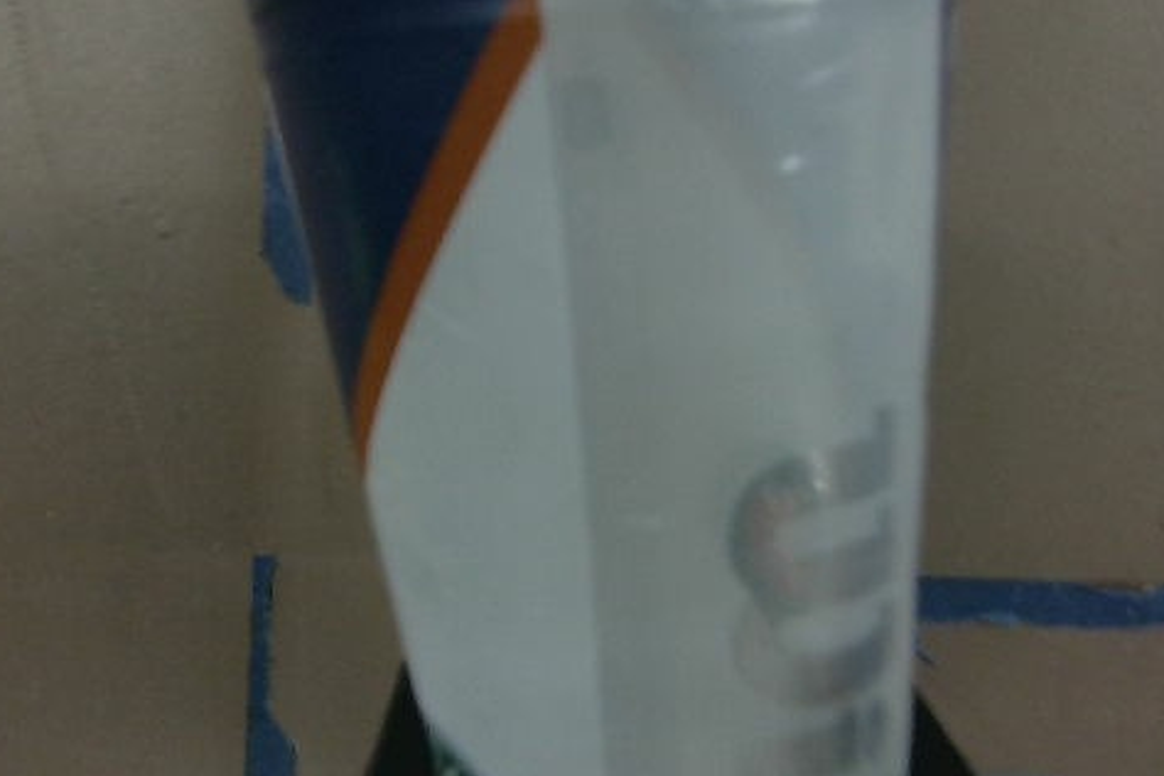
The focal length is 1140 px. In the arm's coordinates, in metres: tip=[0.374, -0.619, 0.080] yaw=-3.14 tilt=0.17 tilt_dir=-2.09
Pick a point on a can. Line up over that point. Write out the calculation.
Can: at (597, 11)
Where the gripper would land: (648, 726)
Error right in the picture ≈ -0.009 m
Error up in the picture ≈ 0.093 m
Picture right, in the arm's axes = (cos(yaw), sin(yaw)) = (cos(-3.14), sin(-3.14)) = (-1.000, -0.002)
Picture up, in the arm's axes = (-sin(yaw), cos(yaw)) = (0.002, -1.000)
Move = error right × picture right + error up × picture up = -0.009 × (-1.000, -0.002) + 0.093 × (0.002, -1.000) = (0.009, -0.093) m
Target = tip + move = (0.374, -0.619) + (0.009, -0.093) = (0.383, -0.712) m
Length of the move = √(0.009² + (-0.093)²) = 0.093 m
Lined up before moving (within 0.02 m)? 0.093 ≥ 0.02, so no
